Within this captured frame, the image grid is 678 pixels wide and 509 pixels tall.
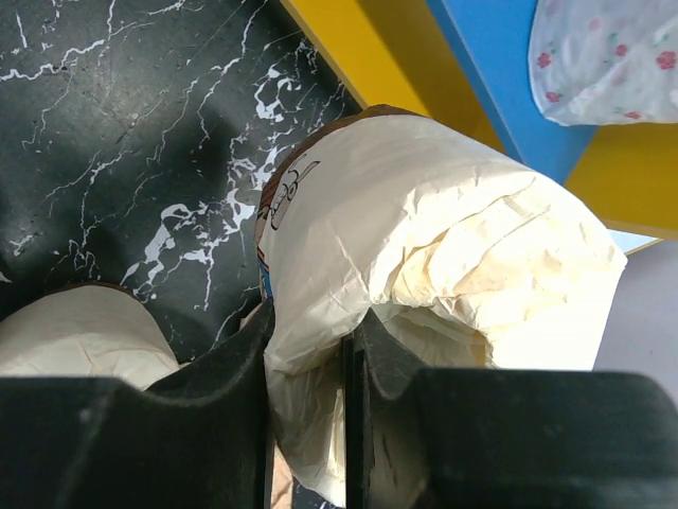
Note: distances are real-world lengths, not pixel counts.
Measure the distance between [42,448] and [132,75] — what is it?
301 millimetres

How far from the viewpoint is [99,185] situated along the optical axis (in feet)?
0.924

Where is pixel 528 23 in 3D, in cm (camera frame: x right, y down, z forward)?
(12.4, -15.5, 27.2)

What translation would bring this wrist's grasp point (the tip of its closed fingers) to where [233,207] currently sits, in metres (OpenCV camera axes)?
(-0.079, -0.058, 0.191)

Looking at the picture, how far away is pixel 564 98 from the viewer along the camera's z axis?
276 mm

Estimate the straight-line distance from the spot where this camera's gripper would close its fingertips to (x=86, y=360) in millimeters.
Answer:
129

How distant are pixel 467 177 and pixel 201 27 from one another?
274mm

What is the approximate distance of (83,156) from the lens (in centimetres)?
27.3

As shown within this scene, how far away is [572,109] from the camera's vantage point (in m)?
0.279

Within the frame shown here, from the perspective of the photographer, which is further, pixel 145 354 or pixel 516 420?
pixel 145 354

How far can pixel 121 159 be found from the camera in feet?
0.937

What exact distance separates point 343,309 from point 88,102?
0.259m

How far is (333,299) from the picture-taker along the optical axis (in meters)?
0.100

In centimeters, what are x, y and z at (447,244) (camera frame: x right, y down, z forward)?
(2.7, -0.3, 10.3)

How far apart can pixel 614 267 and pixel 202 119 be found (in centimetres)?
28.6

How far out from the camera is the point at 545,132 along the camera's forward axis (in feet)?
1.026

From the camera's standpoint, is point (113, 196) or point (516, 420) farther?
point (113, 196)

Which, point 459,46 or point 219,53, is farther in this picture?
point 219,53

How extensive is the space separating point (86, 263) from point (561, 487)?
0.325m

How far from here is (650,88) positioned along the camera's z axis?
235 mm

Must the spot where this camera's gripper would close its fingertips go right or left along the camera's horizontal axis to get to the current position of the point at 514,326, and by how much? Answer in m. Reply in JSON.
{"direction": "right", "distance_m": 0.056}

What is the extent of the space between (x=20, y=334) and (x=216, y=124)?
189 mm

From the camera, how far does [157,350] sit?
0.726ft

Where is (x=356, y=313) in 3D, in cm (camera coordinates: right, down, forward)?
(0.4, 1.3, 10.2)

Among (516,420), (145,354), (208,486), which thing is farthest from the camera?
(145,354)

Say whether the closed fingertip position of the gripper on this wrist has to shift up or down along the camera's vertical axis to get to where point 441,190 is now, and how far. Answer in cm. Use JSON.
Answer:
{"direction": "up", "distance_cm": 3.3}

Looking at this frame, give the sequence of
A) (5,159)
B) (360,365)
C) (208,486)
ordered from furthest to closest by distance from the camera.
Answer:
(5,159), (360,365), (208,486)
